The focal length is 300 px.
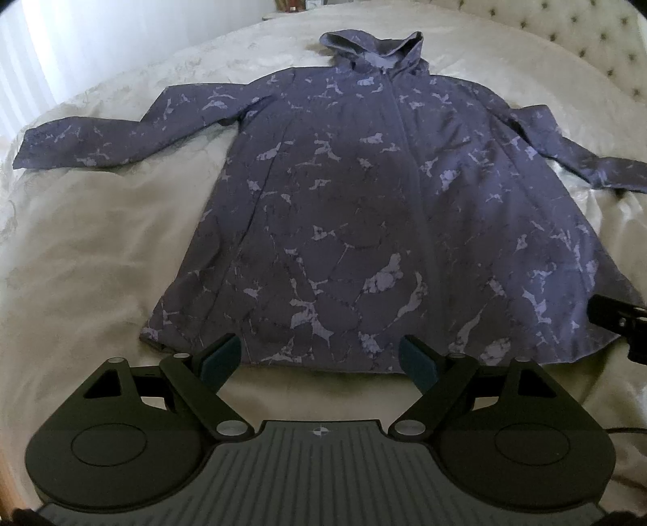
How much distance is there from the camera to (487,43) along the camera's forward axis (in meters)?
0.67

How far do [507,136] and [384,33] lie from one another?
59.3 cm

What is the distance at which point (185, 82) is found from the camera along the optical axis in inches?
18.25

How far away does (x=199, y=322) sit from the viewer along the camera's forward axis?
0.685 feet

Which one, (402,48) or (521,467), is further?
(402,48)

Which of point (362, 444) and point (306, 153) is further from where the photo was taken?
point (306, 153)

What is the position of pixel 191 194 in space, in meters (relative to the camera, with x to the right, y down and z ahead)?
(-0.134, -0.085, 0.293)

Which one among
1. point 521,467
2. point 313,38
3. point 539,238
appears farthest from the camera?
point 313,38

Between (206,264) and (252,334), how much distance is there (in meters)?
0.07

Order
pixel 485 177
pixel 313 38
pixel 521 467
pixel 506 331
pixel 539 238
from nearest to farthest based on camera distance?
pixel 521 467 → pixel 506 331 → pixel 539 238 → pixel 485 177 → pixel 313 38

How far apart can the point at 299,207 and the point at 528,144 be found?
0.36m

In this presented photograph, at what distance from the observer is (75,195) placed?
0.830 ft

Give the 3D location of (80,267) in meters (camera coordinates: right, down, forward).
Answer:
(-0.207, -0.005, 0.202)

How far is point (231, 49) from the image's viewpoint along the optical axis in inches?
22.23

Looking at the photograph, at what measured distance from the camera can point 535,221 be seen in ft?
0.83

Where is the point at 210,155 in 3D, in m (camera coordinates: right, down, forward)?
(-0.129, -0.143, 0.327)

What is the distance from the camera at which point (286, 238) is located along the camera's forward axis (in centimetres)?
24.9

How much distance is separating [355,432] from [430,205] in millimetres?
257

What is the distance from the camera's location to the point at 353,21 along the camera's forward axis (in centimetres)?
74.3

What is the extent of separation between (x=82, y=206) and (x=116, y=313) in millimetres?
153

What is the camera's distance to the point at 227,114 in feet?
1.13

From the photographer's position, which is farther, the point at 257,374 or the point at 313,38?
the point at 313,38
